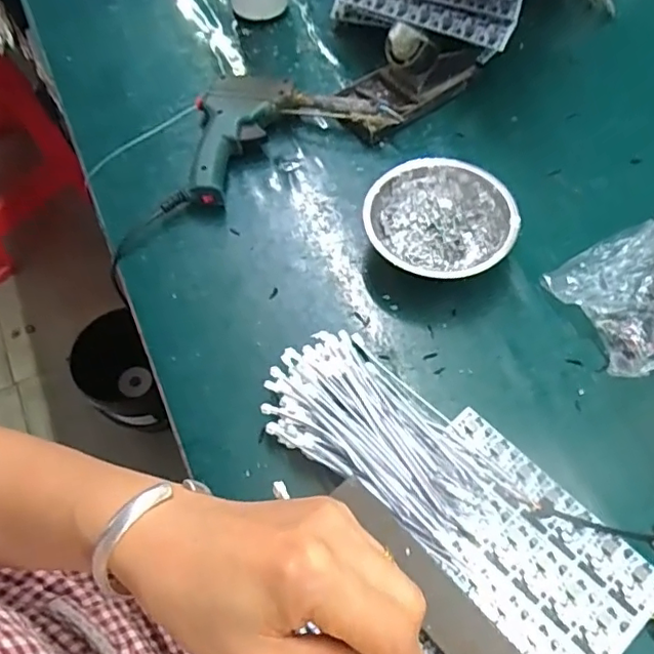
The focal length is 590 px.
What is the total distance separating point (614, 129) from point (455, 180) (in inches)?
7.62

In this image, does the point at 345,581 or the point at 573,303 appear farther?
the point at 573,303

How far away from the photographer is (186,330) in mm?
520

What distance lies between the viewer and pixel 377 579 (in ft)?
0.725

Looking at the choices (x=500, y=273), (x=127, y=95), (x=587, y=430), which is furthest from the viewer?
(x=127, y=95)

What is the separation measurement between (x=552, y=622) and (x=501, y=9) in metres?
0.567

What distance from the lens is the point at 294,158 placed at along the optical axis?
2.032 feet

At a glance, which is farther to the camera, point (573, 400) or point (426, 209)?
point (426, 209)

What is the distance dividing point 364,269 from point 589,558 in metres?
0.301

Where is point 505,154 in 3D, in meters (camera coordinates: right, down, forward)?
(0.178, -0.168, 0.602)

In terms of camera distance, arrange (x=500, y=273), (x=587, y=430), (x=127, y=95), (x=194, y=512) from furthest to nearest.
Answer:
1. (x=127, y=95)
2. (x=500, y=273)
3. (x=587, y=430)
4. (x=194, y=512)

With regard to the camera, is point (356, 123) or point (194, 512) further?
point (356, 123)

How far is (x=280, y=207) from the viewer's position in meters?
0.586

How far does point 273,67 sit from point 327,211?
0.226 m

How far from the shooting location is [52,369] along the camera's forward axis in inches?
53.53

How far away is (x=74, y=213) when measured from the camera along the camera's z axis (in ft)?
4.999

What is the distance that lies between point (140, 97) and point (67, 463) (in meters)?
0.469

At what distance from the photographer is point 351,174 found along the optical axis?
0.605m

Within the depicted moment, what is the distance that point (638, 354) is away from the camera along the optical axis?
46.4cm

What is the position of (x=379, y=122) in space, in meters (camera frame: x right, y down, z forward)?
(0.053, -0.200, 0.611)

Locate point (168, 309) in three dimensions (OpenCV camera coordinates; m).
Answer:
(-0.140, -0.014, 0.539)

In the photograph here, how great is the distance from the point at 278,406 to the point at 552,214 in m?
0.314

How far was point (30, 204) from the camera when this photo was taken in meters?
1.571
